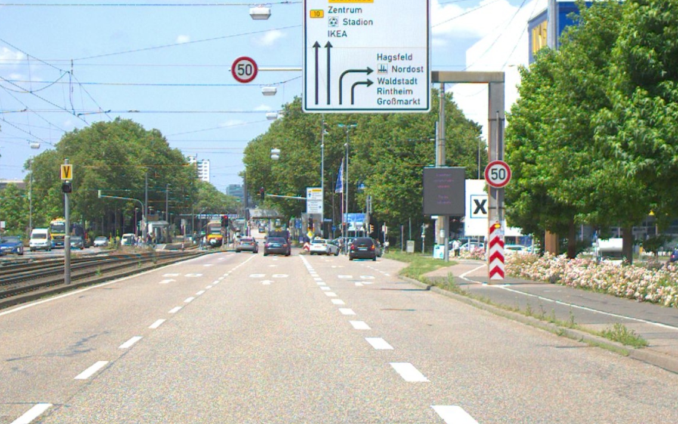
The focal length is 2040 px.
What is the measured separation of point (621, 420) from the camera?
15.5 m

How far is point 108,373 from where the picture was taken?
777 inches

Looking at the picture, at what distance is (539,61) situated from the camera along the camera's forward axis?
217 feet

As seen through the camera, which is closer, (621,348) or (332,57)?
(621,348)

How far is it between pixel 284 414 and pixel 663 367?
753 centimetres

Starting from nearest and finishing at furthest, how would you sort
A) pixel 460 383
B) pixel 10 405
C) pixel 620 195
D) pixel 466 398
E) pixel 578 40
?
pixel 10 405 < pixel 466 398 < pixel 460 383 < pixel 620 195 < pixel 578 40

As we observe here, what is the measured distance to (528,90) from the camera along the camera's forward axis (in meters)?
55.8

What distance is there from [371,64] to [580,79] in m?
11.2

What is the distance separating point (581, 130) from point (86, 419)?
40.2m

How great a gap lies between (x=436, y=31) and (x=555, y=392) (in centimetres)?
3827

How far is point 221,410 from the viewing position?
1588 centimetres

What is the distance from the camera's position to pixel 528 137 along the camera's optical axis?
65346mm

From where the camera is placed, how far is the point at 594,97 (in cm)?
5427

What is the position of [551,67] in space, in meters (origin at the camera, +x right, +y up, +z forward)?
(6.82, 4.61, 65.89)

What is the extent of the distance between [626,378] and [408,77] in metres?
36.3

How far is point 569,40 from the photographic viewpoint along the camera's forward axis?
65.8 metres

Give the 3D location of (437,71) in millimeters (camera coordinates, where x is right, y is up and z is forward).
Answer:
(2697, 3812, 55969)

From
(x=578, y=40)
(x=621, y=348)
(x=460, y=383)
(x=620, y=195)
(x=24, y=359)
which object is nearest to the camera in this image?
(x=460, y=383)

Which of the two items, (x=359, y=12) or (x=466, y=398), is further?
(x=359, y=12)

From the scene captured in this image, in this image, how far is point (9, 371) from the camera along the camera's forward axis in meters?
19.6

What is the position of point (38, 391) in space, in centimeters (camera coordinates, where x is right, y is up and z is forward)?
(-255, -151, 1728)

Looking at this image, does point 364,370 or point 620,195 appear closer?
point 364,370

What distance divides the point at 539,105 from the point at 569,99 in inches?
64.7
